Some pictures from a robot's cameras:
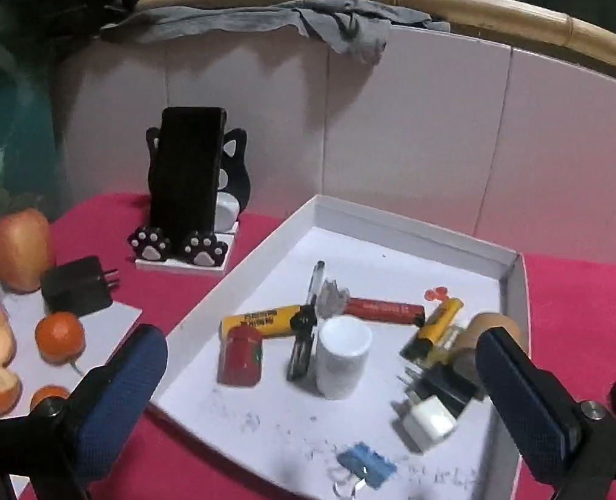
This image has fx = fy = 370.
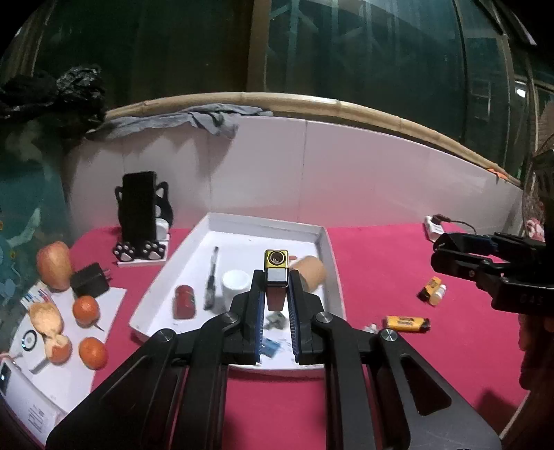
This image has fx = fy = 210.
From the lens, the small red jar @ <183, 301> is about 24.7cm away.
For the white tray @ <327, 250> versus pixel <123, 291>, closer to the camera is pixel <123, 291>.
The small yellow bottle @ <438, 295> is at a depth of 27.9cm.
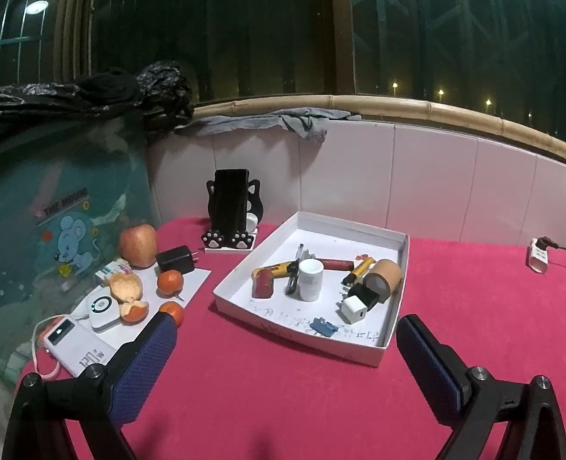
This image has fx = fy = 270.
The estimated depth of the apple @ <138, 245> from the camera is 44.8cm.
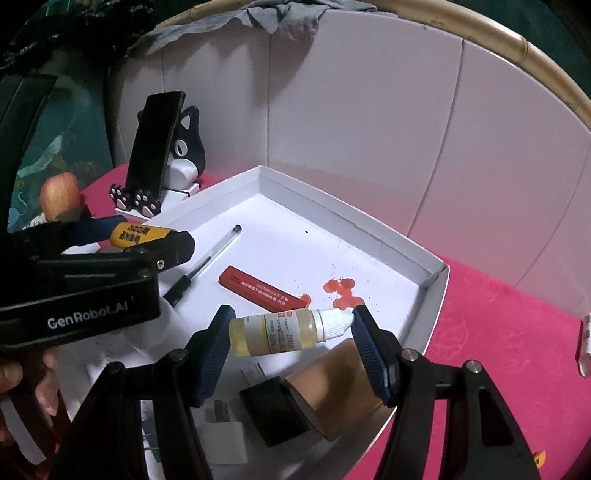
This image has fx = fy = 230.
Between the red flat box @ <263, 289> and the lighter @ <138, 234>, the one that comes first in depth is the lighter.
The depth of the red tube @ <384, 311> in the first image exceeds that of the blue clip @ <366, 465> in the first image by 11.6cm.
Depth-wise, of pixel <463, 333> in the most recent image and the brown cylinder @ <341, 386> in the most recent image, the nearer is the brown cylinder @ <341, 386> in the most recent image.
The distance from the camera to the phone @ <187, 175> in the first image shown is 36.8cm.
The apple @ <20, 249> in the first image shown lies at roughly 28.7cm from the camera.
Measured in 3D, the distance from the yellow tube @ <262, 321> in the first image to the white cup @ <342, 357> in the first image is 9.4cm.
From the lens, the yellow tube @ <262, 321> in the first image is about 30.0cm away.
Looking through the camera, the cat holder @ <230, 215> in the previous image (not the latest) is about 53.2cm away.
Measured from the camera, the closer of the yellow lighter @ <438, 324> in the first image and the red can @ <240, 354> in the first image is the red can.
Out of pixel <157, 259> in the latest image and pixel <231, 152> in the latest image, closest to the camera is pixel <157, 259> in the latest image.
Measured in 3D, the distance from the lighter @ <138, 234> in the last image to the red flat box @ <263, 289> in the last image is 10.8cm.
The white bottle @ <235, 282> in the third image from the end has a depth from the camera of 24.7cm.
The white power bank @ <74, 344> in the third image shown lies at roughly 25.0cm from the camera.
